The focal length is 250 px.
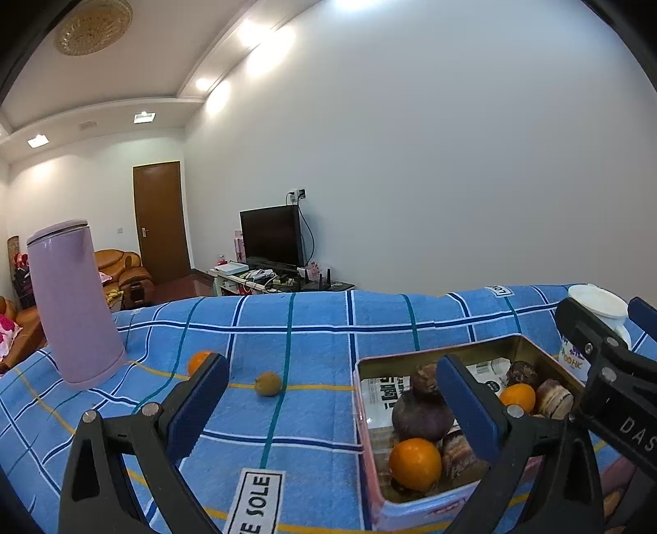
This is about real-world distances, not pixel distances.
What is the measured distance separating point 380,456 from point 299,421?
81 mm

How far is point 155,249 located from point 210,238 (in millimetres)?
1324

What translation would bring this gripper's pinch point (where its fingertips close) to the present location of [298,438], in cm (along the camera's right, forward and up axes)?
(-2.7, 5.5, -9.8)

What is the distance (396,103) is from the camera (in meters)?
1.095

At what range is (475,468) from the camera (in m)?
0.107

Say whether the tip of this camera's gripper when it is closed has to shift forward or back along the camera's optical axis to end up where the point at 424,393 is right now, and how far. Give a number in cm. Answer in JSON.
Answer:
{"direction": "forward", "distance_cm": 2.3}

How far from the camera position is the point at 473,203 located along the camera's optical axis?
1006 millimetres

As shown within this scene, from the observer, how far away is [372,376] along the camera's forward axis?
23.7cm

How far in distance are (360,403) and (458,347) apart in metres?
0.123

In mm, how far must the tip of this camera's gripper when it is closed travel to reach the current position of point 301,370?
163

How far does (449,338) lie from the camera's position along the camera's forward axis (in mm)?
282

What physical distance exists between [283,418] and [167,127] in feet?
16.578

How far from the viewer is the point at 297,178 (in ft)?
5.812

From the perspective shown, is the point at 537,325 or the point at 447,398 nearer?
the point at 447,398

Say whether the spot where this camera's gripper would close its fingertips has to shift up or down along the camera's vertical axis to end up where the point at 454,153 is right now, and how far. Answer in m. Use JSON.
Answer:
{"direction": "up", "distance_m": 0.655}

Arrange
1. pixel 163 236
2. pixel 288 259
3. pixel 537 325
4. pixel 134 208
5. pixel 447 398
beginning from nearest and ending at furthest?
pixel 447 398 < pixel 537 325 < pixel 288 259 < pixel 134 208 < pixel 163 236

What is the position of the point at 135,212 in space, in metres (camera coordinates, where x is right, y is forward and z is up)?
(-3.228, 3.141, 1.162)

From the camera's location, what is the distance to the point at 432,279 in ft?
4.153

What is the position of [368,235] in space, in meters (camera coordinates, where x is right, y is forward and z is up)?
(0.226, 1.482, 0.282)

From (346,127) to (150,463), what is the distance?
167.7 centimetres

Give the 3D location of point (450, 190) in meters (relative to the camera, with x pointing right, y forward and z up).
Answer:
(0.578, 1.069, 0.447)

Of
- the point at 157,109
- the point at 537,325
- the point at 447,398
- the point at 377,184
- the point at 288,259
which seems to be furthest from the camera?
the point at 157,109

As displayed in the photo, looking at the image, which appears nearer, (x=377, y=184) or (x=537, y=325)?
(x=537, y=325)

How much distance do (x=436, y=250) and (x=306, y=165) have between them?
1.090 meters

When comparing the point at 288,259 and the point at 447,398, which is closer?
the point at 447,398

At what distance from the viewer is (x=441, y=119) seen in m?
0.968

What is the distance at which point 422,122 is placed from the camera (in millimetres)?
1041
